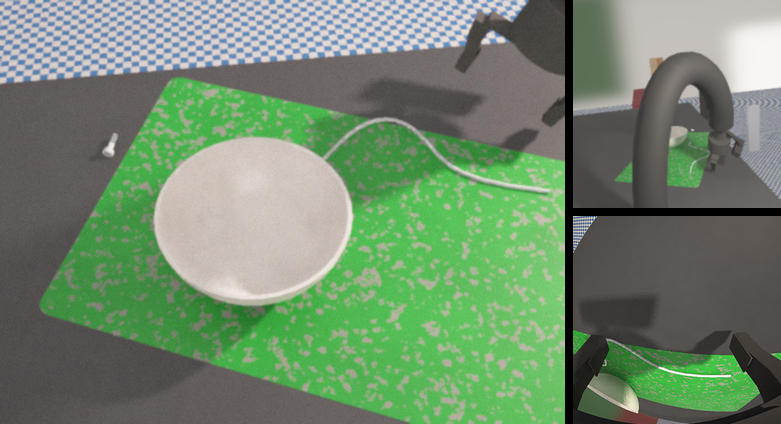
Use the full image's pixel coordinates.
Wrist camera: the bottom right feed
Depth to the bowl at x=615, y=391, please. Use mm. About 212mm.
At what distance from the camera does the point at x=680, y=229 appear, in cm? The depth is 6.1cm.
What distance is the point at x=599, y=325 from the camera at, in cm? Looks like 14.1cm.
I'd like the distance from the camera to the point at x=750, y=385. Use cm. The camera is 16.0cm from the point at x=750, y=385.
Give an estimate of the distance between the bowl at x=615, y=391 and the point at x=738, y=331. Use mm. Looks like 244mm.
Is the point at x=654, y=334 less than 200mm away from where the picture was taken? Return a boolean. True
